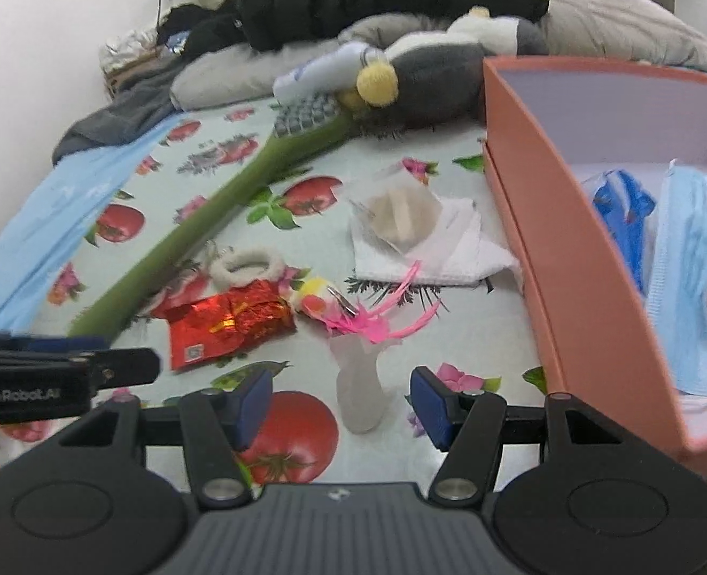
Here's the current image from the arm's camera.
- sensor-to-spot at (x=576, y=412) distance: 3.0 inches
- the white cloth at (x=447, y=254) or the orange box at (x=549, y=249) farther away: the white cloth
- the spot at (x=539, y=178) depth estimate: 8.2 inches
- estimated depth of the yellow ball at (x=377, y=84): 15.3 inches
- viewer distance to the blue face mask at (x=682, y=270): 7.8 inches
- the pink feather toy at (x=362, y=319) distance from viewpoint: 11.3 inches
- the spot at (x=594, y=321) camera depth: 5.9 inches
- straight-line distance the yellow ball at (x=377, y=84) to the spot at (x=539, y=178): 9.8 inches
